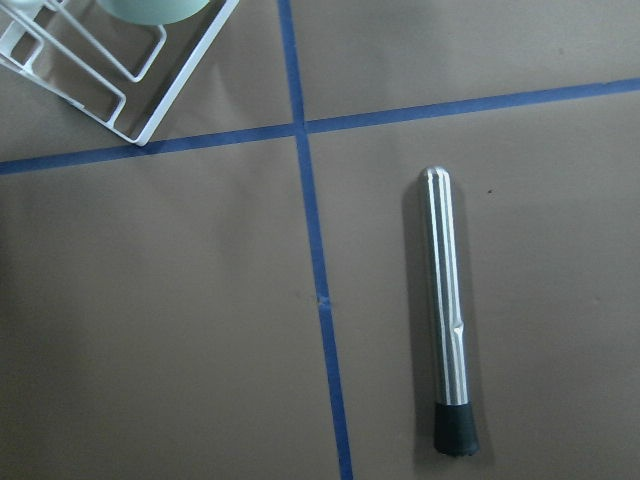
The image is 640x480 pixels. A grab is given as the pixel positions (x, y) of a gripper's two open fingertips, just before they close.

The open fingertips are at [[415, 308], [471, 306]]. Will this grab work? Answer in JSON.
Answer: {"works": true}

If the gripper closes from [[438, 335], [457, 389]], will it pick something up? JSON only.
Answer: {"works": false, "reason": "too_narrow"}

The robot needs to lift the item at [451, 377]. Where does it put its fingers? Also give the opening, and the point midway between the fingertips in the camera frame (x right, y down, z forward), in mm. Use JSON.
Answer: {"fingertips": [[413, 308], [474, 305]], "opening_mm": 45, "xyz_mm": [93, 49, 350]}

